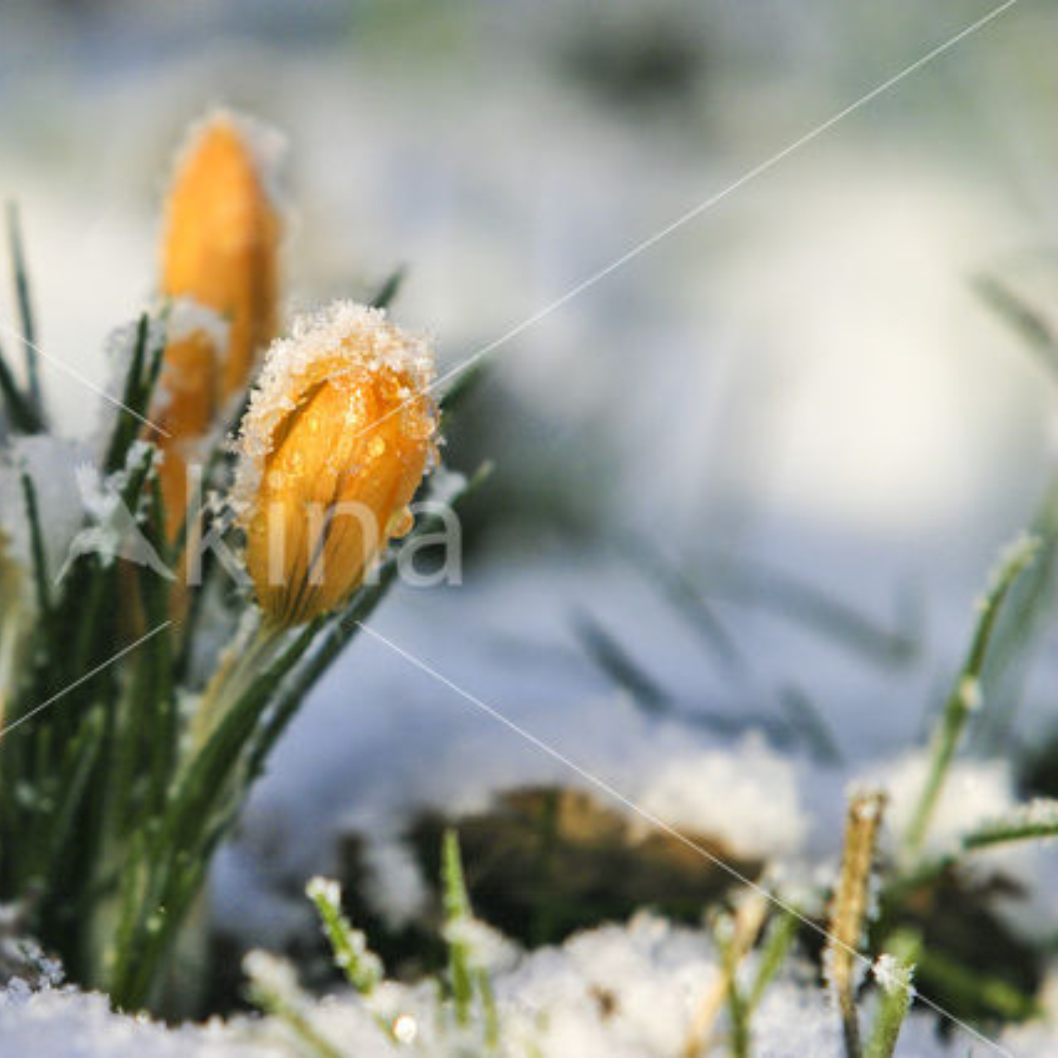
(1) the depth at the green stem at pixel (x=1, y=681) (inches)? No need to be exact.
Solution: 7 in.
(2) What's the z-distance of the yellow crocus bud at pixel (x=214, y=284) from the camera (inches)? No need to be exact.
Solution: 7 in.
